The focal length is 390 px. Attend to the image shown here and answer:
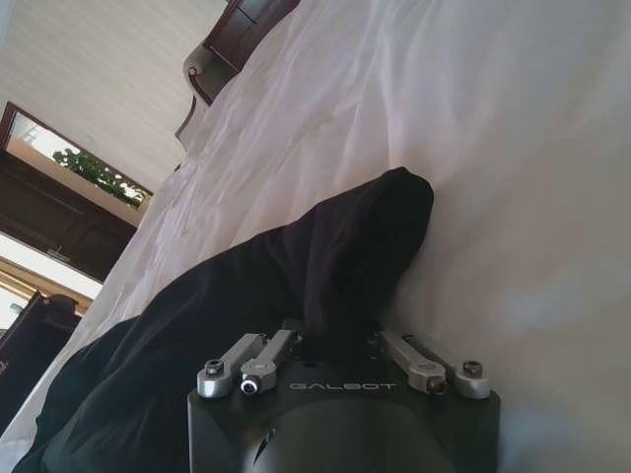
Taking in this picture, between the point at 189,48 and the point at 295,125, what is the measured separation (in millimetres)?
3468

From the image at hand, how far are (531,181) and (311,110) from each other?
1.092 ft

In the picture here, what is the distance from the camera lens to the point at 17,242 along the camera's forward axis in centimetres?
409.9

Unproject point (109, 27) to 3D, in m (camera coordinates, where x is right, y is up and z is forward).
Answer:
(-1.740, 1.851, 3.301)

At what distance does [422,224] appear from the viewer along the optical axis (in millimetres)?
187

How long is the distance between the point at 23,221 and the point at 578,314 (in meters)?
5.24

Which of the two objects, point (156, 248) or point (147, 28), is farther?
point (147, 28)

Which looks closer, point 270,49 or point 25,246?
point 270,49

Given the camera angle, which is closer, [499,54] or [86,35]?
[499,54]

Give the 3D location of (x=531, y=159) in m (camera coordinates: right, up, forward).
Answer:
(0.091, 0.034, 0.158)

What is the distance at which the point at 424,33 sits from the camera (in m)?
0.27

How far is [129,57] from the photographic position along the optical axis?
11.385 ft

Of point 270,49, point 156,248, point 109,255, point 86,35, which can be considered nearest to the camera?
point 156,248

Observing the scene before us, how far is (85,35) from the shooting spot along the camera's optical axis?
3.37 m

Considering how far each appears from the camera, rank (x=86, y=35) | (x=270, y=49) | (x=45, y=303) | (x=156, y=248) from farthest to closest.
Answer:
(x=86, y=35) → (x=45, y=303) → (x=270, y=49) → (x=156, y=248)

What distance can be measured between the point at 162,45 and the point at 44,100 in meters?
1.46

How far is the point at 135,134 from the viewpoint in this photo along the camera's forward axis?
13.216 ft

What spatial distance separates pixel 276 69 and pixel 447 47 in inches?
23.77

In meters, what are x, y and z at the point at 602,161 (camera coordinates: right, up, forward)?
(0.102, 0.028, 0.133)

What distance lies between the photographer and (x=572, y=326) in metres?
0.12

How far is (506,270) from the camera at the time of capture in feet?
0.46

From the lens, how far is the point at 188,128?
3.75 meters

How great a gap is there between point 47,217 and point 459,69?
5202 millimetres
